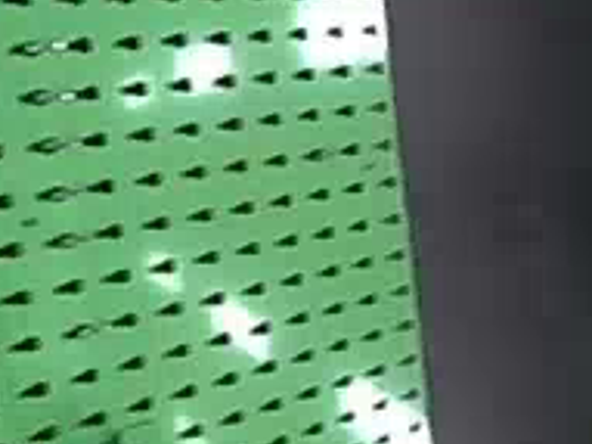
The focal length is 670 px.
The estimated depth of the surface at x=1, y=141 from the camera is 0.711 m.
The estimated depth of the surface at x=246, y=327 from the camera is 0.828 m.
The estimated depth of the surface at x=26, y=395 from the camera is 0.750 m.
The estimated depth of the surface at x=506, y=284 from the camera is 1.065 m.
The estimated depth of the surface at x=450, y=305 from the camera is 1.026 m.
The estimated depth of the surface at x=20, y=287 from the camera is 0.731 m.
